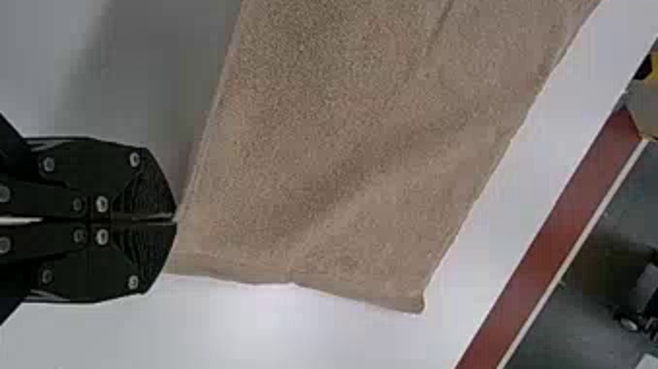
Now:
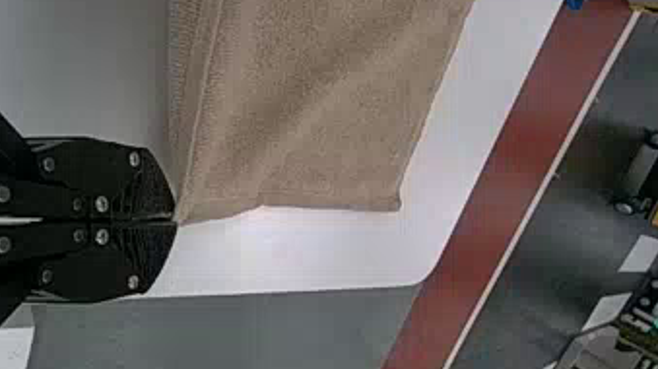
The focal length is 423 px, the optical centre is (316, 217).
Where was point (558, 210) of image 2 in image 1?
[561, 318]
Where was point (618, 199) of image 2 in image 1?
[623, 314]
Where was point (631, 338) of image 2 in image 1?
out of view
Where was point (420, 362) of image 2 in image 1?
out of view
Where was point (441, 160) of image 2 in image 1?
[463, 286]
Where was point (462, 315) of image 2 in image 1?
out of view
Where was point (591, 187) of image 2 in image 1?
[596, 299]
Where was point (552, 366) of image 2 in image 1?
out of view
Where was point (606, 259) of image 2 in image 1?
out of view
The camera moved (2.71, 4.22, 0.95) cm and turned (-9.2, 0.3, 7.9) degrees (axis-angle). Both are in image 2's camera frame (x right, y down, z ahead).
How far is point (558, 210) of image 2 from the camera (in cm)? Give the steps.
Match in image 1: (561, 318)
Lens distortion: small
Corrected for the turn = (561, 318) rotated by (9.2, -0.3, -7.9) degrees = (560, 215)
Parallax in y = 215 - 210 = 5 px, too small to triangulate
Depth ~ 314.4 cm
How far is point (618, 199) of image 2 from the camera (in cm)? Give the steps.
Match in image 1: (623, 314)
Lens distortion: small
Corrected for the turn = (623, 314) rotated by (9.2, -0.3, -7.9) degrees = (621, 203)
Parallax in y = 203 - 199 = 4 px, too small to triangulate
Depth ~ 383.7 cm
